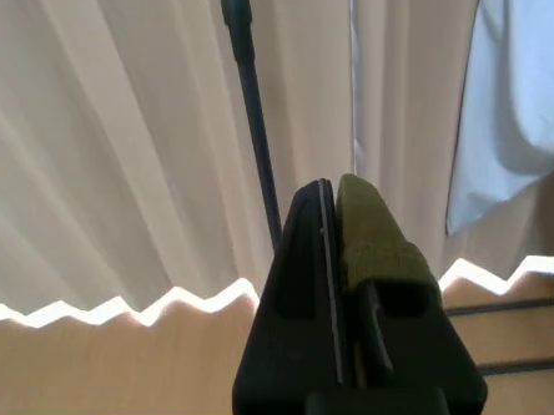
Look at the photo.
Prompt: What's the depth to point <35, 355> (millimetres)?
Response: 1152 millimetres

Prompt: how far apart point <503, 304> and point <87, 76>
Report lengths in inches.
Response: 42.0 inches

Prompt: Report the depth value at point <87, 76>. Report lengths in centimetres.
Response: 75.3 centimetres

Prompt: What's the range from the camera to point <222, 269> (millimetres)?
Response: 1090 millimetres

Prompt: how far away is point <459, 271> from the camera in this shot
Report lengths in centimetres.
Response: 106.9 centimetres

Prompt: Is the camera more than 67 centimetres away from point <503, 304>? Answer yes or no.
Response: yes

